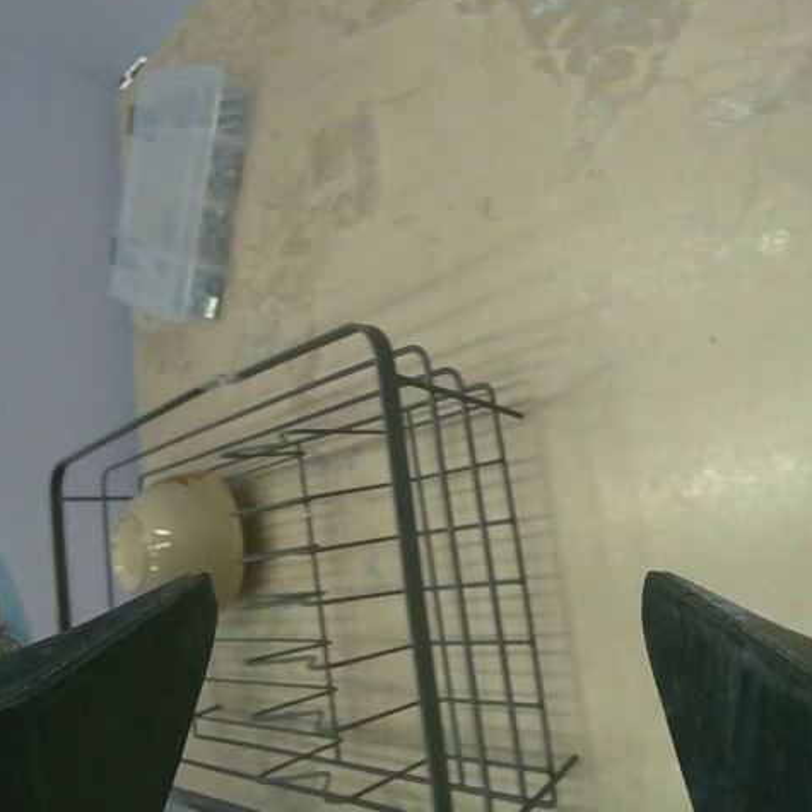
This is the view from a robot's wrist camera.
Panning which way, right or left, would carry the small bowl at (176, 537) out of view before it ever reaches the centre? right
Which half of the photo could be discarded by mistake without losing the small bowl at (176, 537), left or right? right
